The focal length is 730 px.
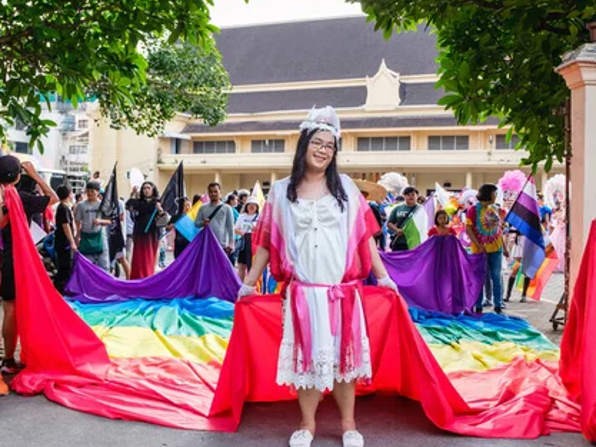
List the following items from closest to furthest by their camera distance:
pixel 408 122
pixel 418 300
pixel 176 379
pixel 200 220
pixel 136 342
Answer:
1. pixel 176 379
2. pixel 136 342
3. pixel 418 300
4. pixel 200 220
5. pixel 408 122

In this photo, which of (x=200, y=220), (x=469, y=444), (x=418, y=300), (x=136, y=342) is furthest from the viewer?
(x=200, y=220)

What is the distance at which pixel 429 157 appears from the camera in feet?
124

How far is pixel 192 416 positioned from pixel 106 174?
134ft

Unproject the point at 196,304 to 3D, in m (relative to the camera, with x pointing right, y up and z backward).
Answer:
(-1.25, -1.01, -9.00)

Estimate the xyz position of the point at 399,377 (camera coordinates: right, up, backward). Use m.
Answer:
(0.68, -1.03, -4.82)

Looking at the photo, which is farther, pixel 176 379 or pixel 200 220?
pixel 200 220

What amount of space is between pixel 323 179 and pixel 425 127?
35.0 meters

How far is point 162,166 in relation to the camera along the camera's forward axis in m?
42.9

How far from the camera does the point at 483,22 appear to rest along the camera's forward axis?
24.4 feet

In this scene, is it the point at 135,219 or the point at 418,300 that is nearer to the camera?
the point at 418,300

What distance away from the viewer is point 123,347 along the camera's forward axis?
6.76 m

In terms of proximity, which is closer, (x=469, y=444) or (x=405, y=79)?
(x=469, y=444)

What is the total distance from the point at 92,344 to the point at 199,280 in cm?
406

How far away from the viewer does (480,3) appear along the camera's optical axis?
21.7ft

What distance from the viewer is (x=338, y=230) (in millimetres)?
4183

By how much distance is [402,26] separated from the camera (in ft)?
26.4

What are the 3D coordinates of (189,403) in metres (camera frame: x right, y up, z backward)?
(-0.72, -1.19, -4.82)

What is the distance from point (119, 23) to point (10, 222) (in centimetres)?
279

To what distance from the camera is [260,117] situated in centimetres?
4274

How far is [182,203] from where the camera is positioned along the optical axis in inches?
426

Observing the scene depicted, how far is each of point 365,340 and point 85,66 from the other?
4541 mm

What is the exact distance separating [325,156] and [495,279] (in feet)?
18.8
